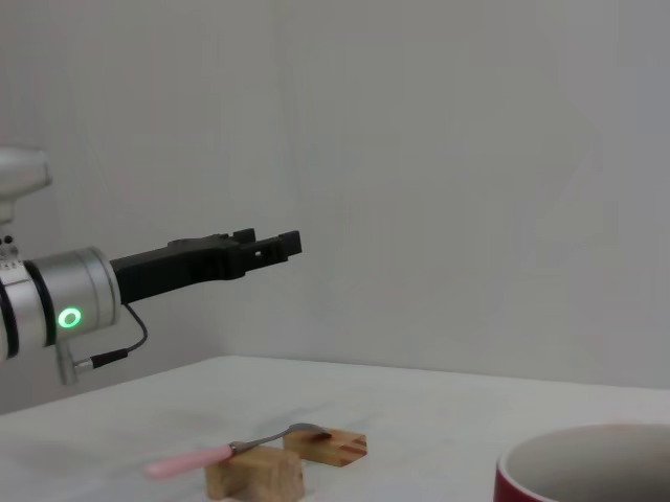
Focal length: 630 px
Input: How much farther than pixel (460, 176) is pixel (73, 208) from the camera in millimeters? Digits only.
Output: 457
Input: For the log: distance between pixel (294, 214) and pixel (460, 176) in millimeters? Digits only.
Output: 226
Input: How far apart are pixel (421, 134) and pixel (420, 151) in real space, point to point in millimeters? Digits only.
Output: 16
Input: is pixel (294, 214) closer than 1000 millimeters to the camera
(Y/N)
Output: Y
Input: Give the 3D distance separating pixel (70, 84) and pixel (289, 87). I need it in millimeters. Digits only.
Output: 474
Input: From the camera, how far is pixel (421, 134) in millimeters? Digits only.
Output: 632
Input: If I'm looking through this camera, how far away is pixel (289, 87) in millimeters? Digits only.
Output: 734
